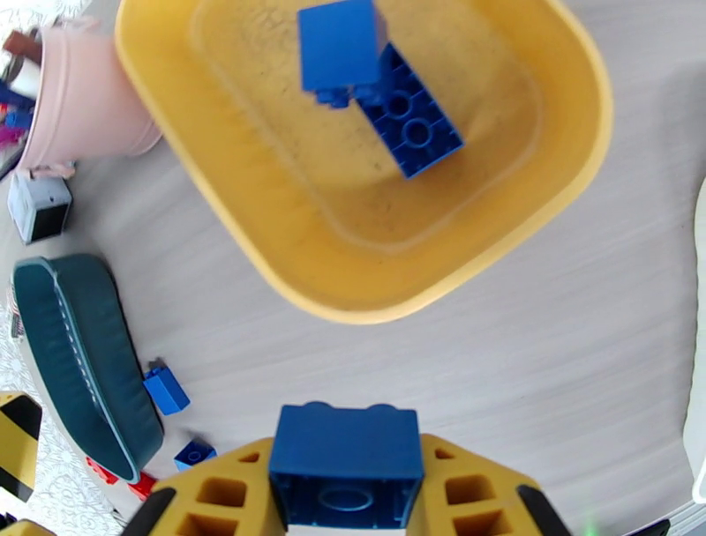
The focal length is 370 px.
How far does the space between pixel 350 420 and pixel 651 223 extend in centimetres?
18.9

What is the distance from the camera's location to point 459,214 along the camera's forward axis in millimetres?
175

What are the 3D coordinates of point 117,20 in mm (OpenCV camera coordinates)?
(-133, -144, 136)

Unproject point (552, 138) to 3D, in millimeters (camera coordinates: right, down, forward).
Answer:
(91, -61, 141)

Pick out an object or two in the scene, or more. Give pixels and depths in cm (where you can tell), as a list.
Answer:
- blue lego (345, 454): 6.6 cm
- small grey box (34, 206)

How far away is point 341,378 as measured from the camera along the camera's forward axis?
0.763 ft

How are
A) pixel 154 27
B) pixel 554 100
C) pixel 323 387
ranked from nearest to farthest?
pixel 554 100 < pixel 154 27 < pixel 323 387

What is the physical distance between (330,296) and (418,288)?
3.6cm

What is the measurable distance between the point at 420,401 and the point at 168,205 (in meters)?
0.215

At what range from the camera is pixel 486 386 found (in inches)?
8.04

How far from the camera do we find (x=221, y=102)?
0.184 m

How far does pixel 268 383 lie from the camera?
0.253 meters

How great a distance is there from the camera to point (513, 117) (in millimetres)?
156

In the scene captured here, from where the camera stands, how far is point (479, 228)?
14.4cm

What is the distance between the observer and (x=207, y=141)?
6.25 inches

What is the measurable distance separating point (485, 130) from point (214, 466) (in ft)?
0.573

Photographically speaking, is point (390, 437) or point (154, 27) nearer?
point (390, 437)

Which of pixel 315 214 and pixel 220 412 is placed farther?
pixel 220 412
